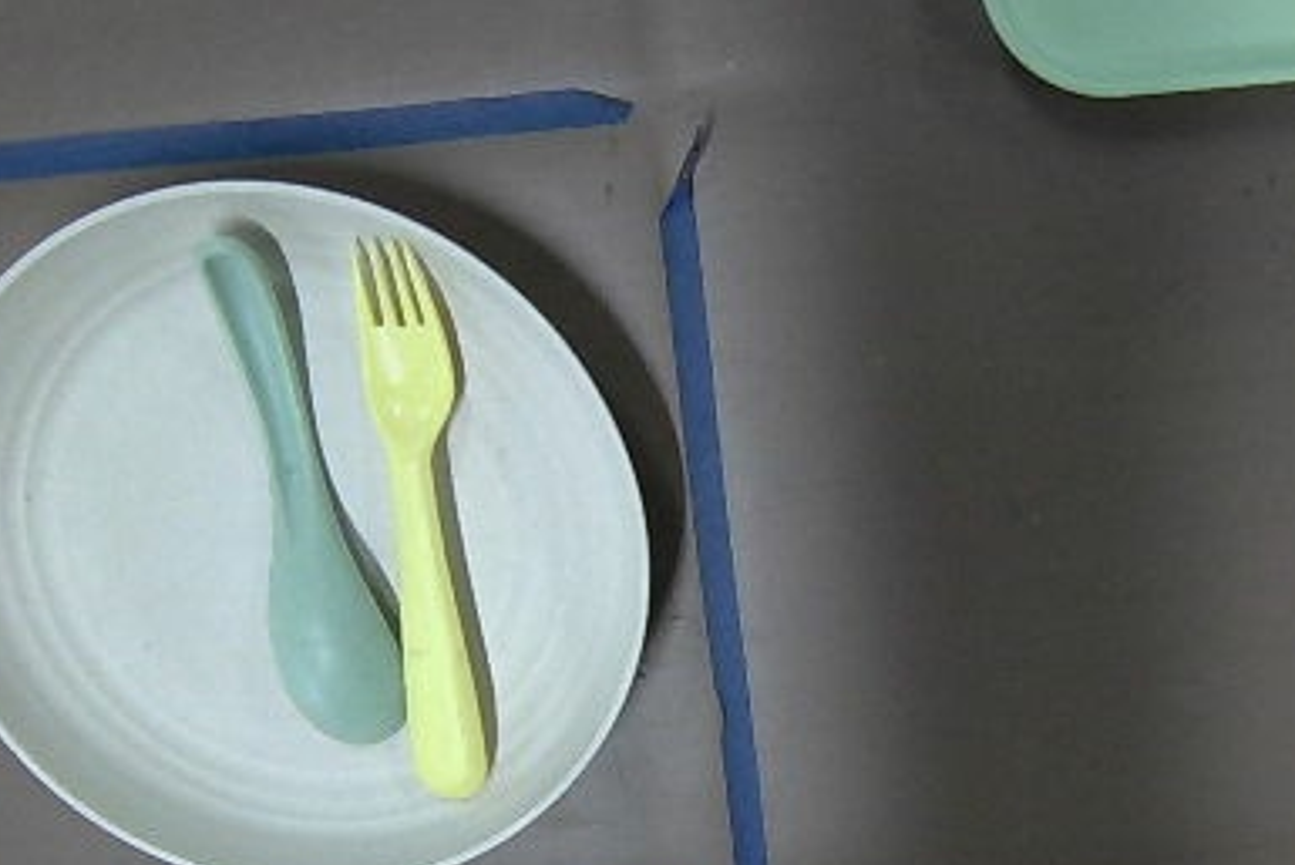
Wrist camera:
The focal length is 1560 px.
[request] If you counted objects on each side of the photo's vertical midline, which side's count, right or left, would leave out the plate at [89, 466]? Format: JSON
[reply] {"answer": "right"}
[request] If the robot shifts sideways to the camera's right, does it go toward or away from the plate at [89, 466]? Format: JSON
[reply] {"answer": "away from"}
